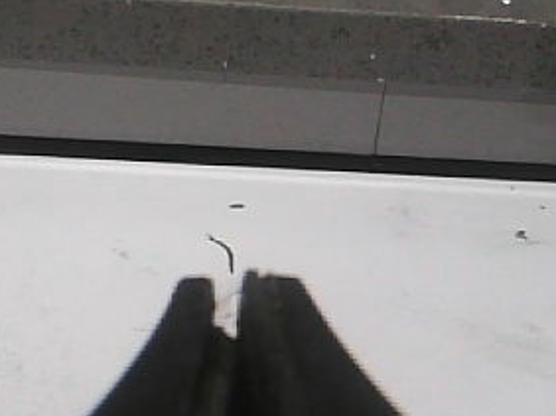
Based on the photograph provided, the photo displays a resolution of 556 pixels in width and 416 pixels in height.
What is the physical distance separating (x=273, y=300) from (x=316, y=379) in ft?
0.06

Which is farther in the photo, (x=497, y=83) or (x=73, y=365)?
(x=497, y=83)

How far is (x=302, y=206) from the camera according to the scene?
1.676 ft

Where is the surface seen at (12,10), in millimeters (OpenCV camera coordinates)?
(-137, -102, 489)

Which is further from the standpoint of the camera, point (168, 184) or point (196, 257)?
point (168, 184)

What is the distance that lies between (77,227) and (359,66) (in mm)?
171

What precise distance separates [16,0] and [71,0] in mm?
28

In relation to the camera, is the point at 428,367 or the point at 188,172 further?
the point at 188,172

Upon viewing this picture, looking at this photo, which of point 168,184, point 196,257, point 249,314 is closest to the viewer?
point 249,314

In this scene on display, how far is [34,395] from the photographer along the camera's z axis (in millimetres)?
367

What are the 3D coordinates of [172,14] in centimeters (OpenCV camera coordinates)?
(-5.5, -10.0, 49.4)

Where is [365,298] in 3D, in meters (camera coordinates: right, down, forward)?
(0.039, 0.041, 0.443)

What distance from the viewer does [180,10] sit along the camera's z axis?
49.3 cm

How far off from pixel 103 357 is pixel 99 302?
0.123 ft

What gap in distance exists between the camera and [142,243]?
465mm

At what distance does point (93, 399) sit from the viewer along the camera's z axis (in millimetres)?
369

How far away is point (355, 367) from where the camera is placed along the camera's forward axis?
0.10m

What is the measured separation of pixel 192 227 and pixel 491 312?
0.486ft

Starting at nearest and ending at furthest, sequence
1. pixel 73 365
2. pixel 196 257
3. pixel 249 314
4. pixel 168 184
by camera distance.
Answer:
pixel 249 314, pixel 73 365, pixel 196 257, pixel 168 184

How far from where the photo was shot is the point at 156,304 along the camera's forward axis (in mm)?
425

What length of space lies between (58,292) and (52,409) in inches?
2.89

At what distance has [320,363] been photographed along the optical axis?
9.7 centimetres

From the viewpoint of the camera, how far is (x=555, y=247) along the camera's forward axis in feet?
1.63
